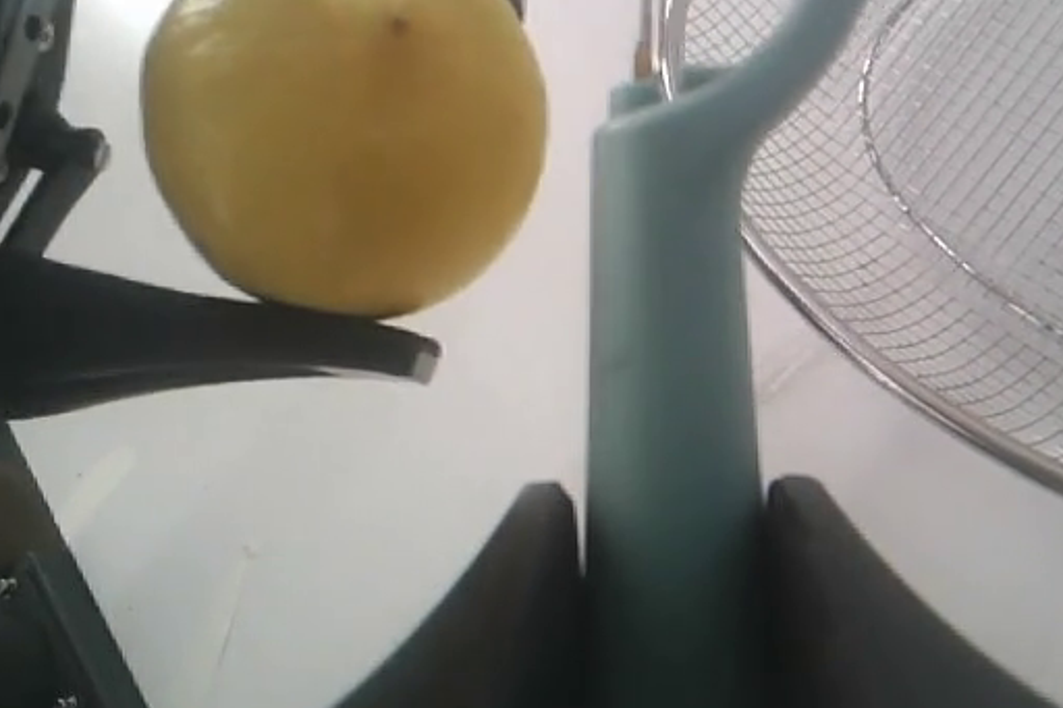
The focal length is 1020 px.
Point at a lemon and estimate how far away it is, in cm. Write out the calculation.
Position in the image: (345, 90)
Edges: (144, 116), (544, 116)
Size in pixels = 544 - 144 = 400 px
Physical size ≈ 5.2 cm
Distance = focal length · physical size / size in pixels = 1020 · 5.2 / 400 = 13.3 cm
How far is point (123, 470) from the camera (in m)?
0.460
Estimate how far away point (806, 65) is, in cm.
13.0
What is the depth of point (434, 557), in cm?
37.1
